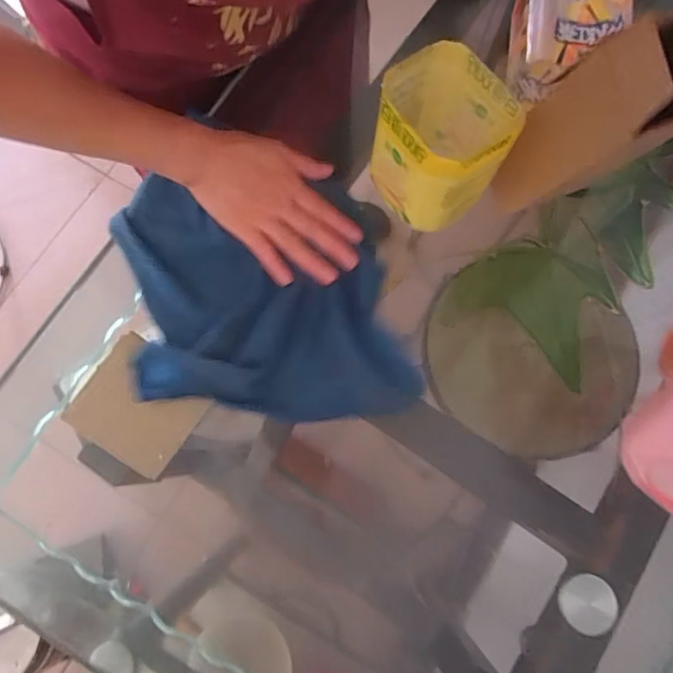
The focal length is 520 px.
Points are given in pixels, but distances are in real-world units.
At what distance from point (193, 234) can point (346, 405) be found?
0.695ft

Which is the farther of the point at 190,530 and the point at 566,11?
the point at 190,530

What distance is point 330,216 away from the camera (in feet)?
1.557

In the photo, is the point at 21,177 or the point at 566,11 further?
the point at 21,177

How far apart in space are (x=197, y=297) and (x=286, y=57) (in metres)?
0.288

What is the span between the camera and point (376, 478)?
1035mm

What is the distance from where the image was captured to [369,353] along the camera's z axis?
0.444m

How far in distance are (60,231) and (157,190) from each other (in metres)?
0.911

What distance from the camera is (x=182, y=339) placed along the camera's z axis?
44.7cm

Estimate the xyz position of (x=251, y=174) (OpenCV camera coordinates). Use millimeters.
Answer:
(-75, -143, 458)

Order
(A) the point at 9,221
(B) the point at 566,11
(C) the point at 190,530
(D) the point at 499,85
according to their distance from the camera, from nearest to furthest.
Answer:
(D) the point at 499,85, (B) the point at 566,11, (C) the point at 190,530, (A) the point at 9,221

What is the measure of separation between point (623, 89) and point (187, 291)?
0.358 metres

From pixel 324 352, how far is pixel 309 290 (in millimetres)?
59

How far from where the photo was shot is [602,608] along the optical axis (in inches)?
16.25

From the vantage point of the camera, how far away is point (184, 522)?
1058mm

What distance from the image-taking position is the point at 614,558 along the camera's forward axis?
42.8 cm

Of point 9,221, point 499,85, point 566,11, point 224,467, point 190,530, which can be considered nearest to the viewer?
point 499,85

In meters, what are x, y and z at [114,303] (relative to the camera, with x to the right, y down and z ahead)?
(-0.455, -0.068, 1.060)

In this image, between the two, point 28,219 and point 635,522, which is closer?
point 635,522

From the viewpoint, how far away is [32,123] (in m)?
0.365

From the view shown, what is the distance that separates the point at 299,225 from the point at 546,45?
0.887ft

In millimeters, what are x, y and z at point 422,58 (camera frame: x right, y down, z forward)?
(67, -214, 400)

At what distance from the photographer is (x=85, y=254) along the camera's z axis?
1252mm
